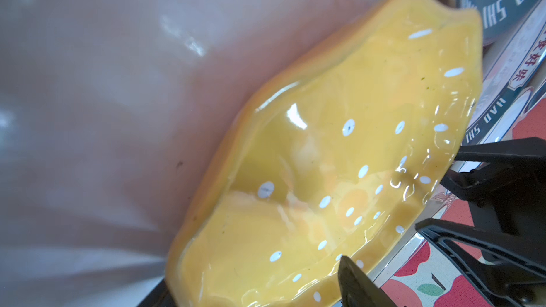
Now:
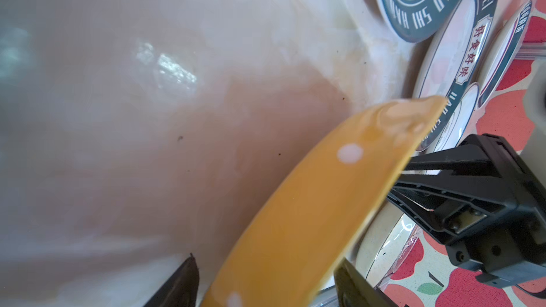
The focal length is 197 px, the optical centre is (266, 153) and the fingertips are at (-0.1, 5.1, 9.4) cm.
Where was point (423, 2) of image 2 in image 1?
out of view
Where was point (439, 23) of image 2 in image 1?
[513, 21]
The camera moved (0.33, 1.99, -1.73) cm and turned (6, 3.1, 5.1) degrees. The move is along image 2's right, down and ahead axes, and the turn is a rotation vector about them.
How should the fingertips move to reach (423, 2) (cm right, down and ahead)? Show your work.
Same point in image 1: out of view, so can't triangulate
Estimated depth ≈ 15.0 cm
Right of the camera ≈ 12.1 cm
Down from the camera ≈ -10.8 cm
From the fingertips = (right, down, depth) - fingertips = (12.1, -10.8, 15.0) - (-0.1, 5.1, 9.4) = (12.2, -15.9, 5.6) cm
Between the fingers? no
